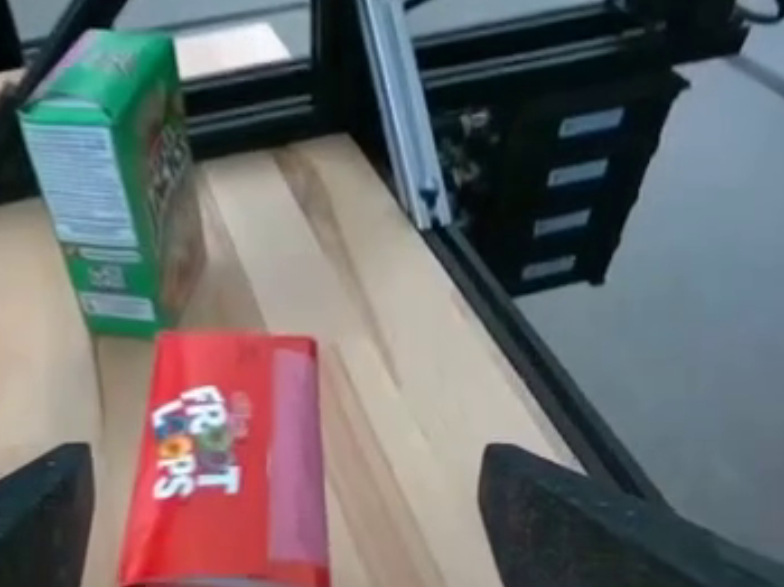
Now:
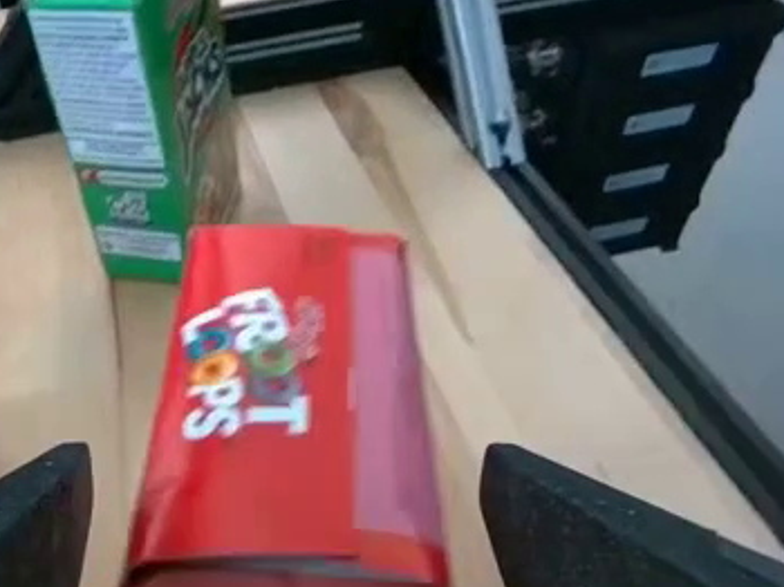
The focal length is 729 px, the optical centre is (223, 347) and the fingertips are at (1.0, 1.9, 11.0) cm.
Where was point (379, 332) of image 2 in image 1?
[292, 416]
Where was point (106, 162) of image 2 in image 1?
[88, 241]
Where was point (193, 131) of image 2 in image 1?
[162, 210]
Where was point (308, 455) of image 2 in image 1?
[238, 509]
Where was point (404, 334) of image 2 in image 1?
[310, 417]
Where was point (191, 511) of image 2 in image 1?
[160, 549]
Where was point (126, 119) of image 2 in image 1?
[104, 209]
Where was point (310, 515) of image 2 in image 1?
[239, 550]
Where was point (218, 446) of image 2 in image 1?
[178, 503]
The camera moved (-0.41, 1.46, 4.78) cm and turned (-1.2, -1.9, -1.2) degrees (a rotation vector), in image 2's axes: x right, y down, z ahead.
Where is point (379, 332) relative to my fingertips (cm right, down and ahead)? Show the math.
Match in image 1: (292, 416)
Lens distortion: small
Corrected for the turn = (292, 416) rotated by (1.2, 1.9, 1.2) degrees = (315, 403)
Disparity in y = 403 - 332 = 71 px
Pixels from centre = 403 - 347 = 56 px
Depth = (focal length * move down - pixels from centre * move ahead) / disparity = (729 * 1.46 - 56 * 4.78) / 71 = (1064.34 - 267.68) / 71 = 796.66 / 71 = 11.2 cm
Right of the camera = (x - centre x) * depth / focal length = (379 - 223) * 11.2 / 729 = 2.4 cm
Down from the camera = (y - centre y) * depth / focal length = (332 - 347) * 11.2 / 729 = -0.2 cm
From the fingertips = (right, down, depth) - fingertips = (2.4, -0.2, 11.2) - (1.0, 1.9, 11.0) = (1.4, -2.1, 0.2) cm
Would the fingertips close on that exact spot? no
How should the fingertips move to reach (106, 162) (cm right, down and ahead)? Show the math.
Match in image 1: (88, 241)
Lens distortion: small
Corrected for the turn = (88, 241) rotated by (1.2, 1.9, 1.2) degrees = (115, 223)
Disparity in y = 223 - 162 = 61 px
Pixels from centre = 223 - 347 = -124 px
Depth = (focal length * move down - pixels from centre * move ahead) / disparity = (729 * 1.46 - (-124) * 4.78) / 61 = (1064.34 - (-592.72)) / 61 = 1657.06 / 61 = 27.2 cm
Right of the camera = (x - centre x) * depth / focal length = (106 - 223) * 27.2 / 729 = -4.4 cm
Down from the camera = (y - centre y) * depth / focal length = (162 - 347) * 27.2 / 729 = -6.9 cm
From the fingertips = (right, down, depth) - fingertips = (-4.4, -6.9, 27.2) - (1.0, 1.9, 11.0) = (-5.4, -8.8, 16.2) cm
Would the fingertips close on that exact spot? no
